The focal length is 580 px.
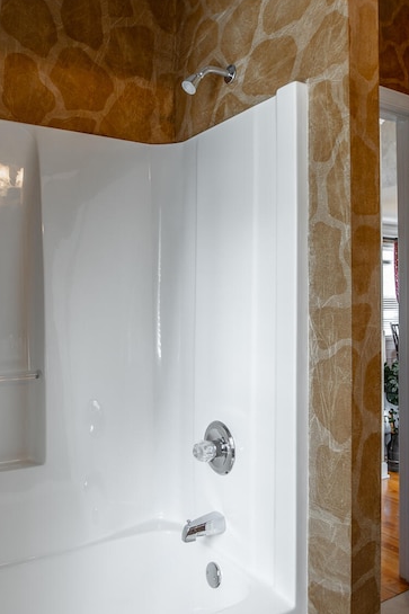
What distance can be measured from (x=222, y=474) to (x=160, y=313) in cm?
64

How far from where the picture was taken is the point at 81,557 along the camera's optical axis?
196cm

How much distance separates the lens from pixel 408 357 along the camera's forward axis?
2.56 metres

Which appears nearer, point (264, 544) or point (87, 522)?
point (264, 544)

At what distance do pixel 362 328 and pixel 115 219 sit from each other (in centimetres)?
102

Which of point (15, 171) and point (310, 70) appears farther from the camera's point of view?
point (15, 171)

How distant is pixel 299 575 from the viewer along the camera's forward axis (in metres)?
1.57

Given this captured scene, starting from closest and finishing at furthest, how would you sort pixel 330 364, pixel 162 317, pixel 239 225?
1. pixel 330 364
2. pixel 239 225
3. pixel 162 317

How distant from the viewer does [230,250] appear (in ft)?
6.14

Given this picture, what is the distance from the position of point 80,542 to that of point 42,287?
34.9 inches

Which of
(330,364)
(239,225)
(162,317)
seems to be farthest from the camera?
(162,317)

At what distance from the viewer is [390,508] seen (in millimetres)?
3637

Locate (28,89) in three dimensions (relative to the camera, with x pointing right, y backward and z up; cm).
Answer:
(-62, -204, 77)

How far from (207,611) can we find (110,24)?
208cm

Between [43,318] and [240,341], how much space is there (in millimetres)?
682

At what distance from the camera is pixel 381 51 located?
231 centimetres

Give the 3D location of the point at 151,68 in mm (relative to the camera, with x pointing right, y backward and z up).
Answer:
(-212, -2313, 953)

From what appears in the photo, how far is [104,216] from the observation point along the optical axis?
209cm

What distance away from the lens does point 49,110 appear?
208 cm

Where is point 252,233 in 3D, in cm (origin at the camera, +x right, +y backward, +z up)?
(15, -177, 22)

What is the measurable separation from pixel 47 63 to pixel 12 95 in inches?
7.2

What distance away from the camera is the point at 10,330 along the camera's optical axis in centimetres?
195

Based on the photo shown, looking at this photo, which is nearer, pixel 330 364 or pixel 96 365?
pixel 330 364
